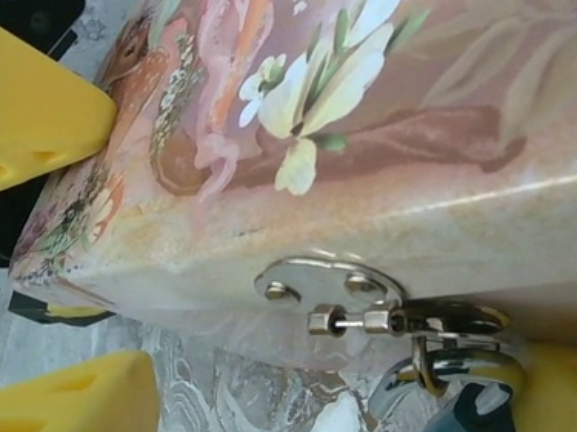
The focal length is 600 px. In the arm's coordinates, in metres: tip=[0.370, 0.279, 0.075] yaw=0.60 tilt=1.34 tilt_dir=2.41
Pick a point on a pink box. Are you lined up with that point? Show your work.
Pink box: at (479, 9)
Where the gripper would land if lowered vertically: (439, 419)
Gap right in the image ≈ 0.052 m
Gap up in the image ≈ 0.009 m
Image right, in the arm's axes = (cos(yaw), sin(yaw)) = (cos(0.60), sin(0.60)) = (0.825, 0.565)
Image up, in the arm's axes = (-sin(yaw), cos(yaw)) = (-0.565, 0.825)
Move = gap right × image right + gap up × image up = 0.052 × (0.825, 0.565) + 0.009 × (-0.565, 0.825) = (0.038, 0.037) m
Goal = tip + move = (0.370, 0.279) + (0.038, 0.037) = (0.408, 0.316) m
Length of the move = √(0.038² + 0.037²) = 0.053 m
Lined up (within 0.02 m)? 0.053 ≥ 0.02, so no
